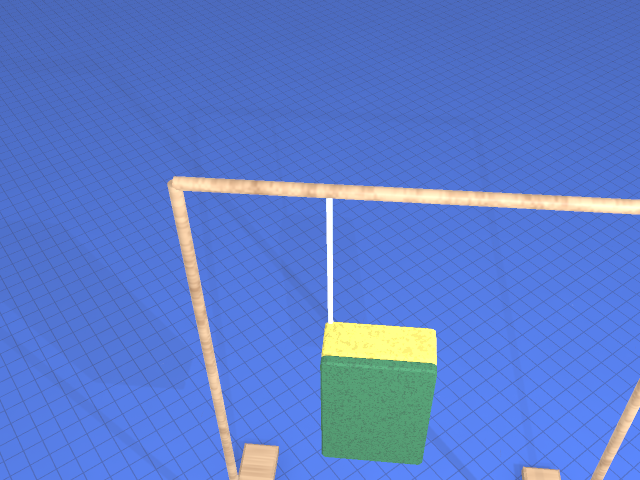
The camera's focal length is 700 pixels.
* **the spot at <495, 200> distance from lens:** 11.8 in
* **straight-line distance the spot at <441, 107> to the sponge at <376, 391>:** 28.9 in
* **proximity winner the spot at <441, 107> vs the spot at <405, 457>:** The spot at <405, 457>
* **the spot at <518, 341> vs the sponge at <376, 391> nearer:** The sponge at <376, 391>
